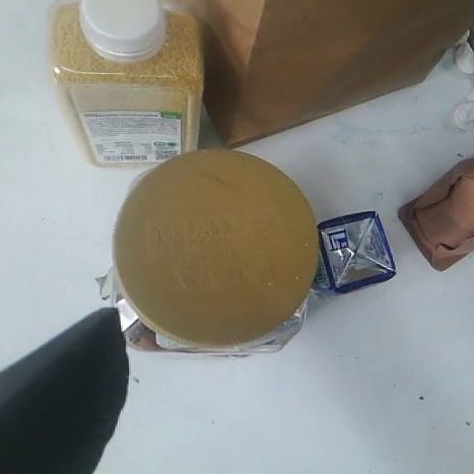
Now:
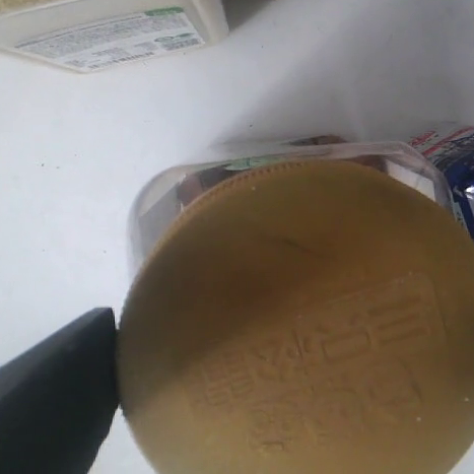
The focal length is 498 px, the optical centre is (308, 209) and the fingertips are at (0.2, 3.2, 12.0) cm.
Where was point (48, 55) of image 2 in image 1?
[93, 131]
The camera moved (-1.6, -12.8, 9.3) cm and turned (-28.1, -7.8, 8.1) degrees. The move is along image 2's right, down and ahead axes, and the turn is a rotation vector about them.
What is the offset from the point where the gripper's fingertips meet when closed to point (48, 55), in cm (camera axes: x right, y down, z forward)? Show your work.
Match in image 1: (93, 131)
Lens distortion: small
Corrected for the turn = (93, 131) rotated by (28.1, 7.8, -8.1) degrees = (106, -116)
Shift in y = -116 - 55 = -171 px
Pixels from centre = -116 - 209 = -325 px
Depth = (focal length * move down - pixels from centre * move ahead) / shift = (498 * (-12.8) - (-325) * 9.3) / (-171) = (-6374.4 - (-3022.5)) / (-171) = -3351.9 / (-171) = 19.6 cm
Right of the camera = (x - centre x) * depth / focal length = (48 - 308) * 19.6 / 498 = -10.2 cm
Down from the camera = (y - centre y) * depth / focal length = (55 - 209) * 19.6 / 498 = -6.1 cm
From the fingertips = (right, down, depth) - fingertips = (-10.2, -6.1, 19.6) - (0.2, 3.2, 12.0) = (-10.4, -9.3, 7.6) cm
Is that point where the fingertips would close? no
